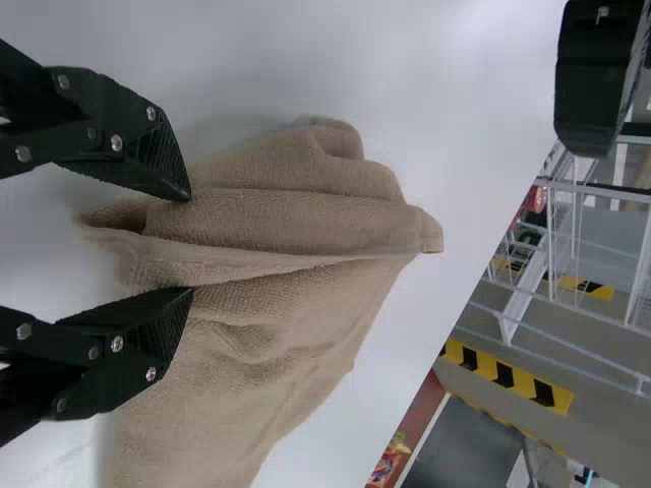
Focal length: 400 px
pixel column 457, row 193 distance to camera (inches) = 18.9
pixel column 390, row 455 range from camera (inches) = 72.2
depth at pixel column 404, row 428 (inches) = 98.4
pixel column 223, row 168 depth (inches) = 9.4
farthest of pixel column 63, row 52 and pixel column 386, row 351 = pixel column 386, row 351
